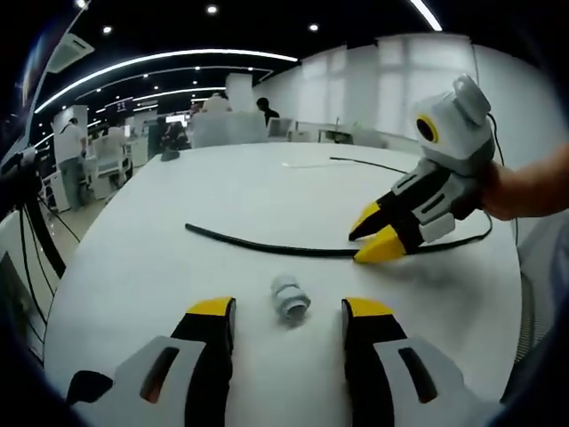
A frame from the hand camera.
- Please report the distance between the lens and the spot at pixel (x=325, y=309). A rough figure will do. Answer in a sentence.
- The depth is 12 cm.
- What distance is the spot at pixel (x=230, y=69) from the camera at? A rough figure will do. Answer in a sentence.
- The depth is 437 cm.
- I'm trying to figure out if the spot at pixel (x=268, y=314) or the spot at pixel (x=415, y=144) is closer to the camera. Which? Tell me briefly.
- the spot at pixel (x=268, y=314)
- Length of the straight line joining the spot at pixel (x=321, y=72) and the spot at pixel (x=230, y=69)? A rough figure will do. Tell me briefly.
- About 315 cm.
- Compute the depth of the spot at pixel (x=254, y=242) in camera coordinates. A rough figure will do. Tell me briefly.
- Estimated at 19 cm.
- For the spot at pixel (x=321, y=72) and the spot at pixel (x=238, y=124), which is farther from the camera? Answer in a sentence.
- The spot at pixel (x=321, y=72) is further away.
